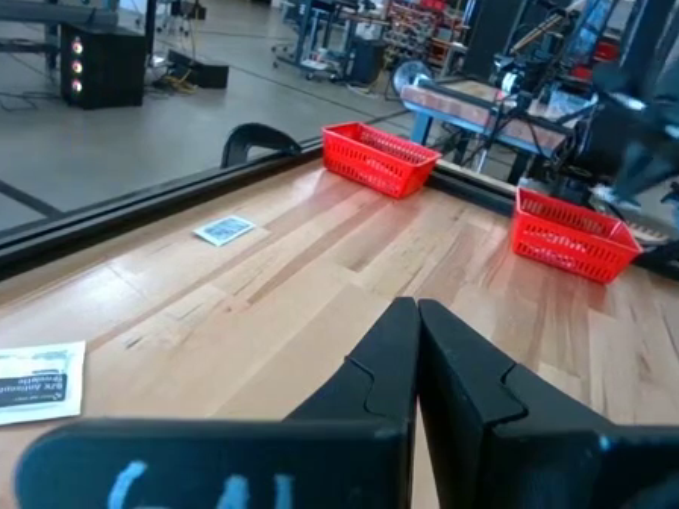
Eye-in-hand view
Determine the left-right offset of the white packet seen at (26, 382) from the fingertips. Roughly is fine. Spell it out.
left: eight inches

in gripper frame, up/down to the white packet seen at (26, 382)? Roughly is fine. Spell it out.
down: four inches

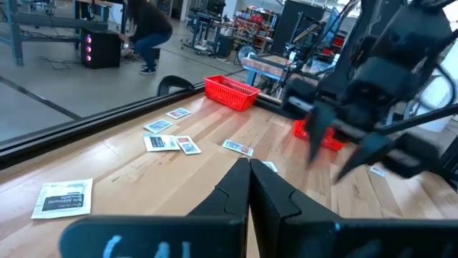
Determine the left-right offset of the dark label seen at (70, 201) from the fingertips. Roughly is fine. Spell it out.
left: eight inches

in gripper frame, up/down to the dark label seen at (70, 201)? Roughly is fine. Spell it out.
down: four inches

